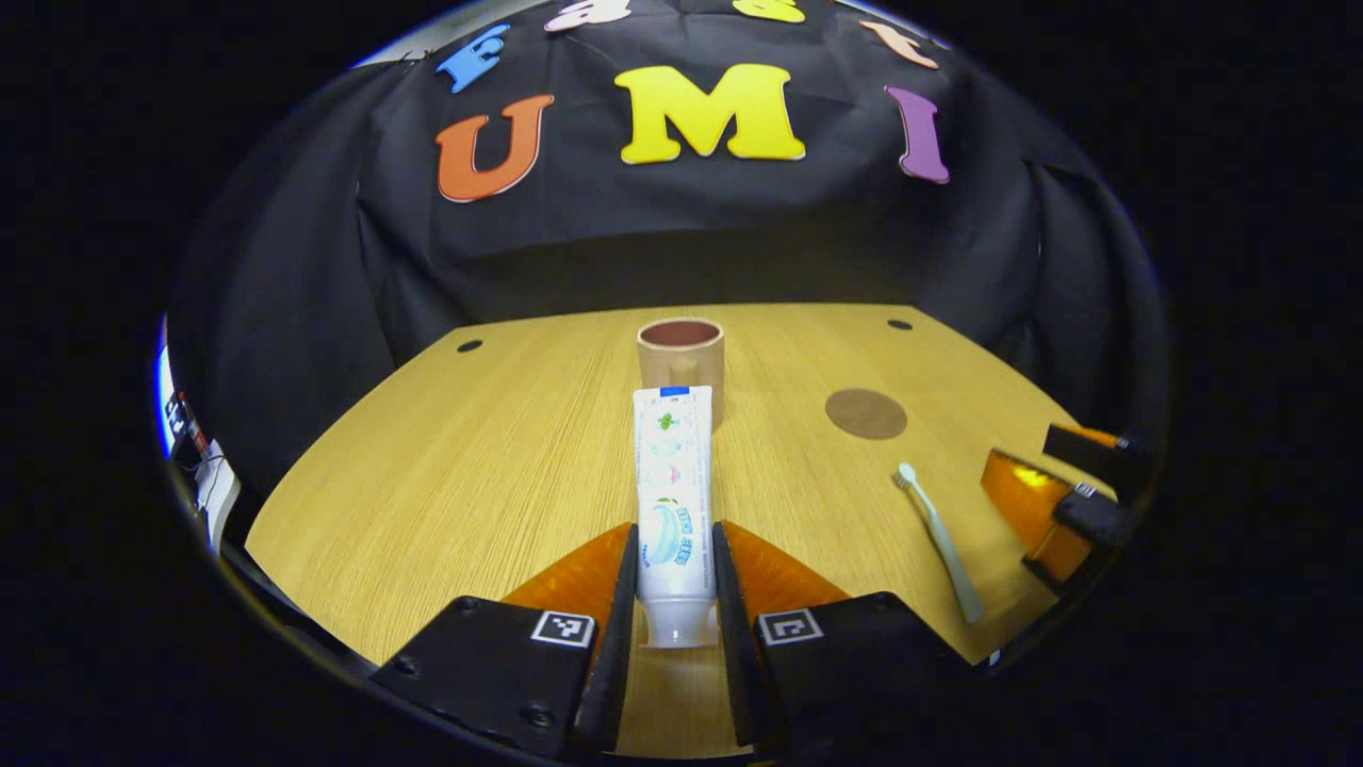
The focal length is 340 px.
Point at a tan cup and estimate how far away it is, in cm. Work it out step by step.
Position in the image: (682, 356)
Edges: (640, 366), (724, 366)
Size in the image = 724 − 640 = 84 px
Real size ≈ 6.8 cm
Depth = focal length × real size ÷ size in the image = 340 × 6.8 ÷ 84 = 27.5 cm
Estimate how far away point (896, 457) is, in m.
0.25
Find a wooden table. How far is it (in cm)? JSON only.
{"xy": [469, 470], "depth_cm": 26.2}
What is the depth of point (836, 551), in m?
0.18
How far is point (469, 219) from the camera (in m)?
0.52
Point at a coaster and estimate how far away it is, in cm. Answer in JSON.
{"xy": [867, 412], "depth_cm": 31.5}
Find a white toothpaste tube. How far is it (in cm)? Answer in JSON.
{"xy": [672, 485], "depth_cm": 13.0}
